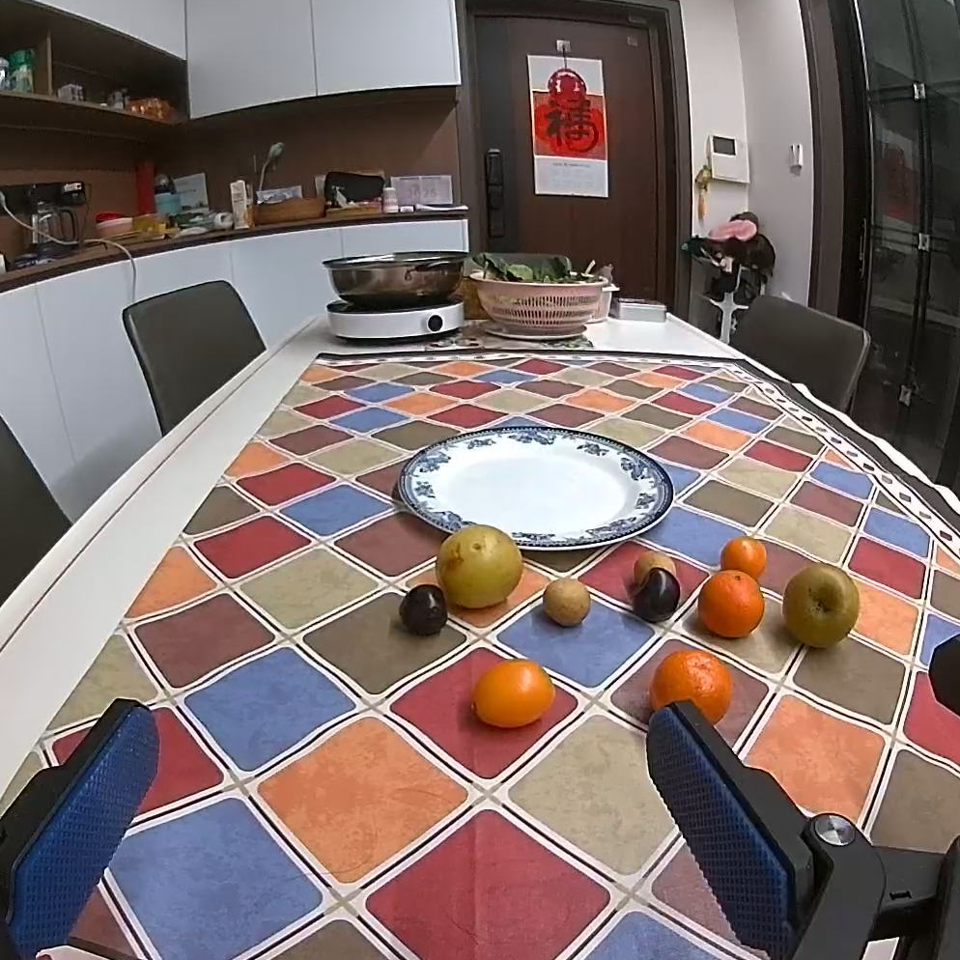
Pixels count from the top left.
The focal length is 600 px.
The large yellow fruit at (x=476, y=562) stays put while the blue-rimmed plate at (x=556, y=488) is moved to it. Is that move closer to the camera or farther from the camera?
Options: farther | closer

closer

The gripper's maximum opening is 0.02 m. Is the large yellow fruit at (x=476, y=562) narrow enough to go between the fingers?
Options: Yes | No

No

